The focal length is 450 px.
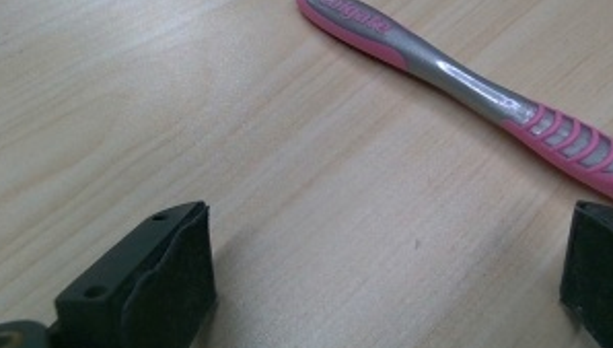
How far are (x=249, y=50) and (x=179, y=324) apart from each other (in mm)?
94

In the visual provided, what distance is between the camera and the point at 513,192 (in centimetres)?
10.9

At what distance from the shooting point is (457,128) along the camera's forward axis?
0.400ft

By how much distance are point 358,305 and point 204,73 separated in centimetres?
8.6

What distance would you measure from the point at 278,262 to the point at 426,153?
4.9 cm

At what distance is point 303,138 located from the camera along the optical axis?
0.124 m

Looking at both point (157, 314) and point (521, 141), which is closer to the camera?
point (157, 314)

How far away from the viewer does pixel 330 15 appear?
0.140 metres

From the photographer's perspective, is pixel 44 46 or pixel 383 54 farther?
pixel 44 46

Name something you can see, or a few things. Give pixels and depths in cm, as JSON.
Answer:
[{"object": "toothbrush", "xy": [525, 114], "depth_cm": 11.0}]

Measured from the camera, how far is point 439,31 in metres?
0.143

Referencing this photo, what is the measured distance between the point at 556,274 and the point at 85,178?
0.122 meters

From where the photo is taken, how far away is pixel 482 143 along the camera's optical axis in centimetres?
11.9

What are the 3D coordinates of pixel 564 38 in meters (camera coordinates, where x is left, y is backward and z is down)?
(-0.082, -0.137, -0.043)

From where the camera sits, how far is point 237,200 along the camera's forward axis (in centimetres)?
11.5

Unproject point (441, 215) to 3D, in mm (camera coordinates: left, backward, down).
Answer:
(-33, -108, 10)

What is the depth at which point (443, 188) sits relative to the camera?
0.367 feet

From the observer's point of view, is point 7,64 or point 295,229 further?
point 7,64
